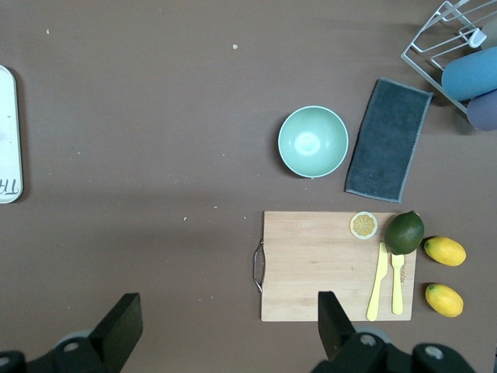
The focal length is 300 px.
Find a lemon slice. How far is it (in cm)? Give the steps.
Pixel: (363, 223)
Edges: (349, 225), (377, 225)
Apparent span = 377 - 349 = 28 px
True span ~ 5.8 cm
Depth = focal length * true span / apparent span = 300 * 5.8 / 28 = 62.1 cm
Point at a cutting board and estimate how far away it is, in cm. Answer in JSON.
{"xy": [313, 252], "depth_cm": 62.5}
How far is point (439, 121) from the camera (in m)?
0.623
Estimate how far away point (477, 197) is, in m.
0.643
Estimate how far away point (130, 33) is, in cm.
57.7
